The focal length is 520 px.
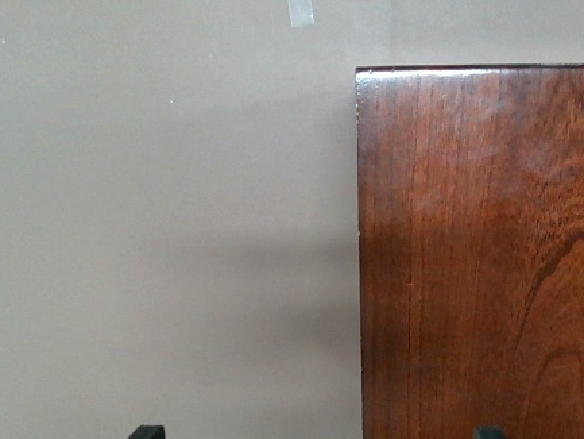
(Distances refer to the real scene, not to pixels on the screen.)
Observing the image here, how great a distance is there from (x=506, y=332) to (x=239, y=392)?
1.182ft

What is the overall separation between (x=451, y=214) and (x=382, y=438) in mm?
177

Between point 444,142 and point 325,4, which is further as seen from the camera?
point 325,4

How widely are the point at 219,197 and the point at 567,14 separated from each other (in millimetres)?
404

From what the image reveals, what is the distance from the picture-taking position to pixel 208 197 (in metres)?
0.581

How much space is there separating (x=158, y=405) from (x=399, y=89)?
1.593 ft

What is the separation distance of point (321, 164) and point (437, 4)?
0.197 metres

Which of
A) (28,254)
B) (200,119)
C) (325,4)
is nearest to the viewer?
(325,4)

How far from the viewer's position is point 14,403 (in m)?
0.658

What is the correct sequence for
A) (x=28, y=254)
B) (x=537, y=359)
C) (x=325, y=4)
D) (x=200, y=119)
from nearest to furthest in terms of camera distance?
1. (x=537, y=359)
2. (x=325, y=4)
3. (x=200, y=119)
4. (x=28, y=254)

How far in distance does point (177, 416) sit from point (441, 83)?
50.2 cm

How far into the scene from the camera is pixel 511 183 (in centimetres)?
33.8

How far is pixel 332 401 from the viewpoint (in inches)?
23.86

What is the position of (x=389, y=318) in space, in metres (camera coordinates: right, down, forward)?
(0.069, 0.070, 0.364)

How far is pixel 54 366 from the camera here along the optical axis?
642 millimetres

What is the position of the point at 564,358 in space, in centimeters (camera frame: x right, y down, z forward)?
(19.8, 10.1, 35.6)

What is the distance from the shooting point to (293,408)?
24.17 inches

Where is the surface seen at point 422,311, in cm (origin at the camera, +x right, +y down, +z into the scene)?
(9.3, 6.5, 36.1)

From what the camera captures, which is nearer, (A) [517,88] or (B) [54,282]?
(A) [517,88]

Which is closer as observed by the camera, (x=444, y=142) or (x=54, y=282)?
(x=444, y=142)

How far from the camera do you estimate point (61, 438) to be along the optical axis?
0.659 meters

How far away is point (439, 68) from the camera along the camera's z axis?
13.02 inches

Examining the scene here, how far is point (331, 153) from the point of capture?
0.556 meters
